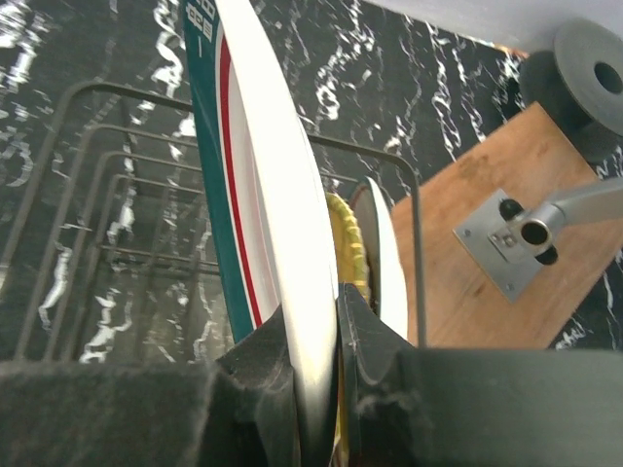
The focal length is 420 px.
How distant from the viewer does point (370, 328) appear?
9.9cm

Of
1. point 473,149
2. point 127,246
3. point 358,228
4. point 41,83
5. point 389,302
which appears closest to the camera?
point 389,302

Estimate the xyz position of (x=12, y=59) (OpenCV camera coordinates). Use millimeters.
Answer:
(-261, -152, 378)

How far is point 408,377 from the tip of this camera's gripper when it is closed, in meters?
0.111

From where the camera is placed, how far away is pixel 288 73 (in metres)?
0.472

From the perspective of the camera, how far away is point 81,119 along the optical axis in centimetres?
38.0

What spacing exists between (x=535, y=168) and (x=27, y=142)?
21.74 inches

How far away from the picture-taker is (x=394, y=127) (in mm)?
496

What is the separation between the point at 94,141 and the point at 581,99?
0.570 metres

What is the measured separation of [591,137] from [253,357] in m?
0.687

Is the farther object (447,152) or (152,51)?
(447,152)

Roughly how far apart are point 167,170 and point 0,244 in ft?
0.457

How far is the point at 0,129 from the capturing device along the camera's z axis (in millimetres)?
356

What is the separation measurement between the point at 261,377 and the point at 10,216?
35.1 centimetres

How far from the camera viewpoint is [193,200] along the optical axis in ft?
1.271

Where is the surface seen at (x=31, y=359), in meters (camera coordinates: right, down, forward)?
(-0.201, 0.091, 0.309)

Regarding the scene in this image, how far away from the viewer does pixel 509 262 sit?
459 millimetres

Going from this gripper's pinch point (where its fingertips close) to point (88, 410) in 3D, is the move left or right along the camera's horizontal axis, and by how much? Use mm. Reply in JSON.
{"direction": "left", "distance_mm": 22}

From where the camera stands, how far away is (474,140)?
533 millimetres

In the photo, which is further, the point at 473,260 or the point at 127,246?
the point at 473,260

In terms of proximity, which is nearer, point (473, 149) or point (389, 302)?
point (389, 302)

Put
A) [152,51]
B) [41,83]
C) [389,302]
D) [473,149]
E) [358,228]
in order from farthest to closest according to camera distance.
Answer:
[473,149], [152,51], [41,83], [358,228], [389,302]

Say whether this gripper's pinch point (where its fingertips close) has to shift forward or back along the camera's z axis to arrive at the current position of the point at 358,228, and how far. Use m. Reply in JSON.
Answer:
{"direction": "forward", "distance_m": 0.085}

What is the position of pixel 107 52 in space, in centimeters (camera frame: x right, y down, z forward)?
(-19.4, -17.3, 41.0)

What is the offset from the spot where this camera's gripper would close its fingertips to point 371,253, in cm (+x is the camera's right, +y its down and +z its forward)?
(2.7, -1.0, 6.9)

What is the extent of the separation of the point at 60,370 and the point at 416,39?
61.5 cm

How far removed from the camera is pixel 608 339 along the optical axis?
0.493 m
